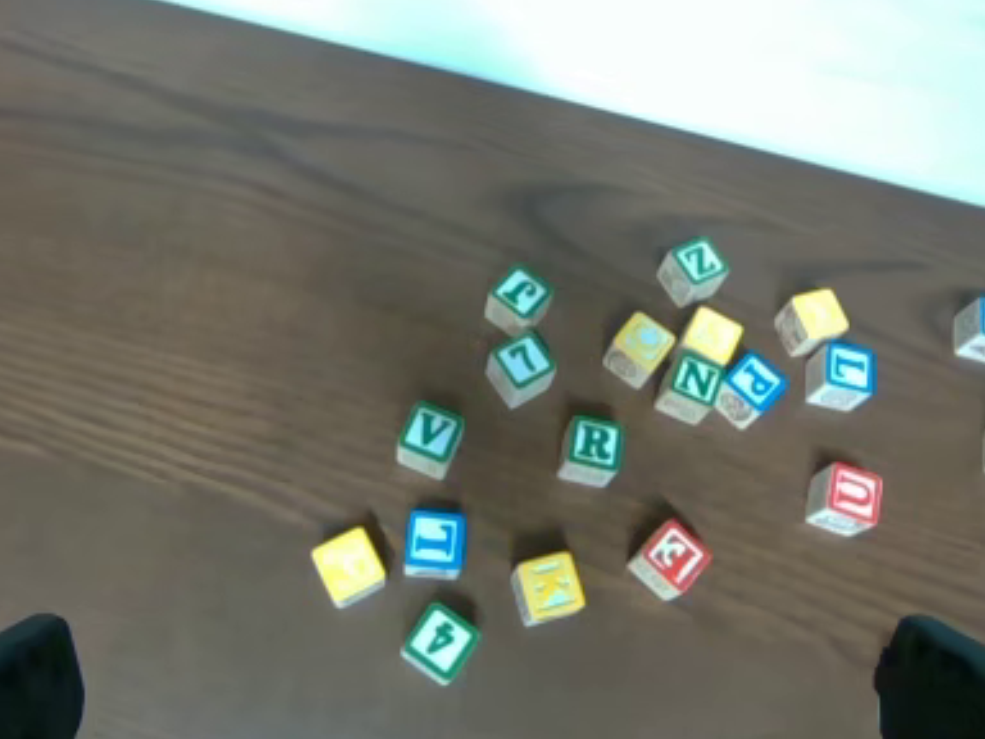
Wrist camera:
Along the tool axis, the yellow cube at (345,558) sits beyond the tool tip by 28.0cm.
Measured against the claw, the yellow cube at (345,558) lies left.
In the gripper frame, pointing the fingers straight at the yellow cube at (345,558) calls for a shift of 6.7cm to the left and 21.0cm down.
